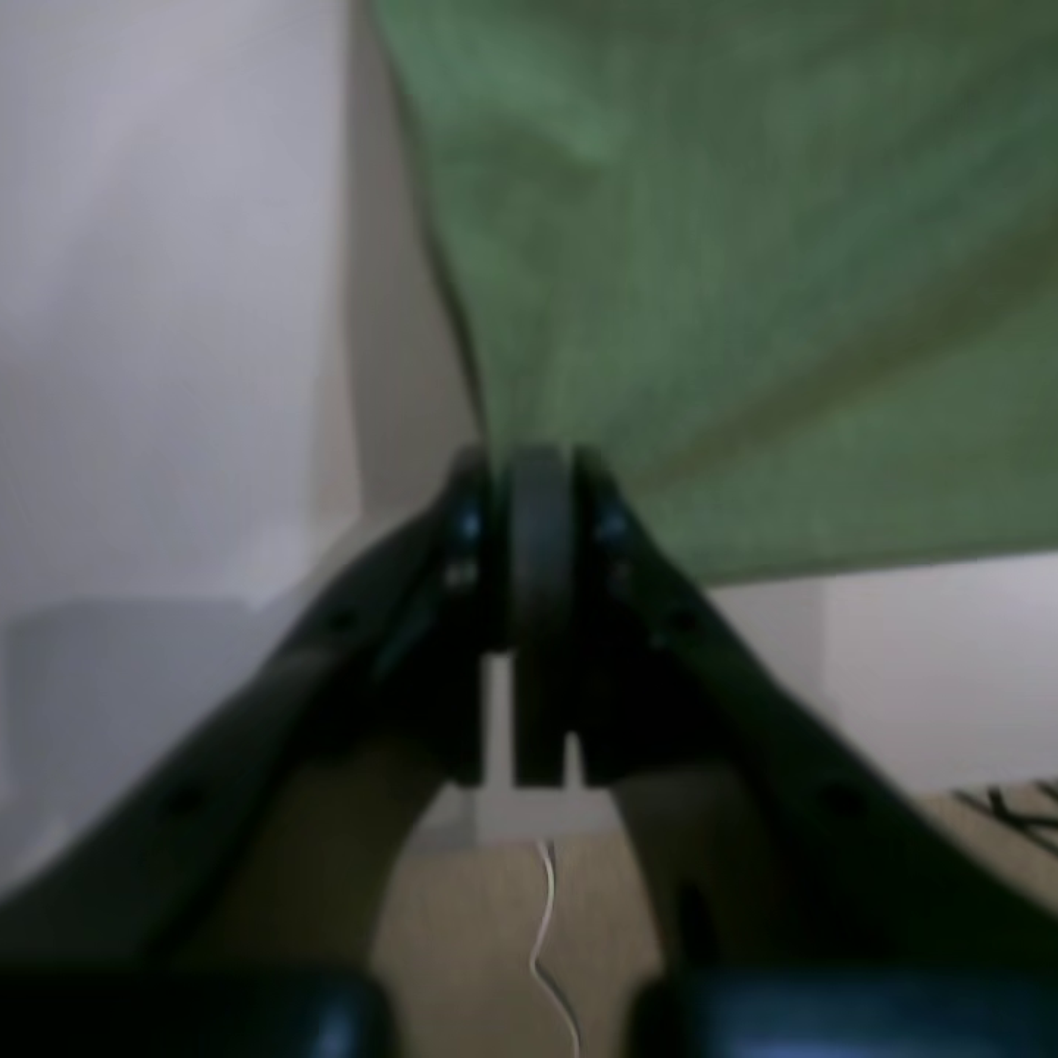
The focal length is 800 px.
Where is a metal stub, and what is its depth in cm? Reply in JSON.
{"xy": [542, 512], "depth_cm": 10.1}
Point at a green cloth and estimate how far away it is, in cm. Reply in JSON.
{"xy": [855, 365], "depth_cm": 14.0}
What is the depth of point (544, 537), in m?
0.10
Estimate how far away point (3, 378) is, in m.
0.14
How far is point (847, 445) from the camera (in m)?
0.14
